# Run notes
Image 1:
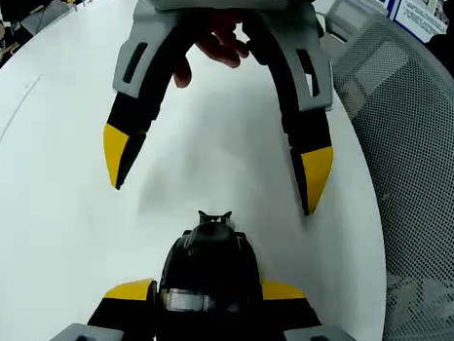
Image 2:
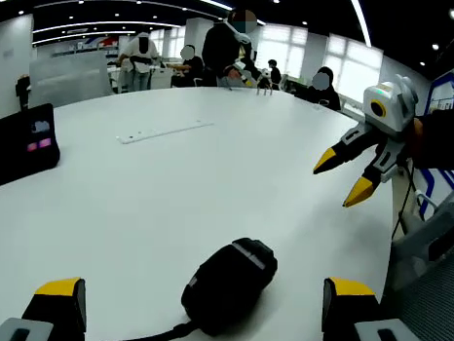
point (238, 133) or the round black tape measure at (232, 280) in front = the round black tape measure at (232, 280)
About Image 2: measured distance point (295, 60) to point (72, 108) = 6013 mm
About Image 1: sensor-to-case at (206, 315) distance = 65 mm
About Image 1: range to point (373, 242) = 162 mm
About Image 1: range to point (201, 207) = 172 mm
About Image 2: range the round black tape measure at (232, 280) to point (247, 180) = 276 mm
